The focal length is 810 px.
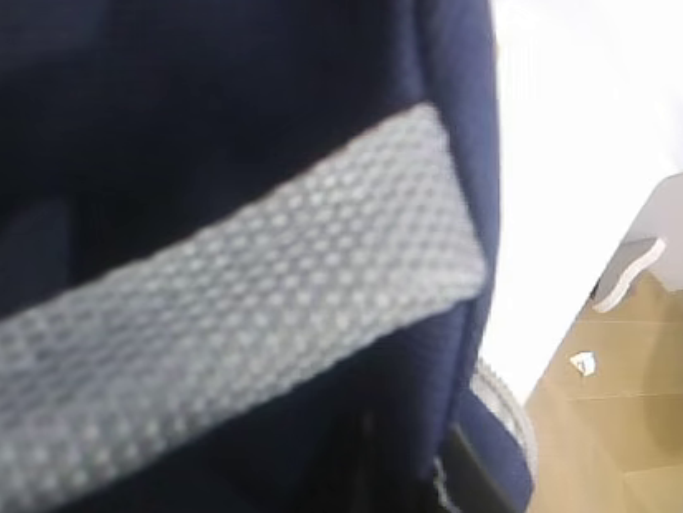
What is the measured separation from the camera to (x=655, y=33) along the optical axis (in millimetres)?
479

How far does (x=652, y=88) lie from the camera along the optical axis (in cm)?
46.8

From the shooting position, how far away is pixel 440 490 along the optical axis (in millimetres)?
92

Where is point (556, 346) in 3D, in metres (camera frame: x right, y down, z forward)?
(0.105, 0.044, 0.392)

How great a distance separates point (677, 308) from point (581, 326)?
31.8cm

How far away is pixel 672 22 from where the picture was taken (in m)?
0.491

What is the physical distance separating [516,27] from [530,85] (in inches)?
1.18

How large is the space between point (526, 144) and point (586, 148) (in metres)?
0.046

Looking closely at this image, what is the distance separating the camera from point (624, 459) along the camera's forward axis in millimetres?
1584

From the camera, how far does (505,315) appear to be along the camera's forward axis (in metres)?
0.374

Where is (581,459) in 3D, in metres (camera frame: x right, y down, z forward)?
(0.451, 0.381, 1.516)

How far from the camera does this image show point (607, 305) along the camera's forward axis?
5.102 ft

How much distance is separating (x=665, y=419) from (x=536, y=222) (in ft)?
4.767

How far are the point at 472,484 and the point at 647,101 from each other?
0.419m

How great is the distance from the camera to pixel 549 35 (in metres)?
0.423

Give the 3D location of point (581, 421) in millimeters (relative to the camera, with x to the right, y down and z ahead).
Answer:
(457, 313, 1532)

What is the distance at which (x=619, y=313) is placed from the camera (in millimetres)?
1644
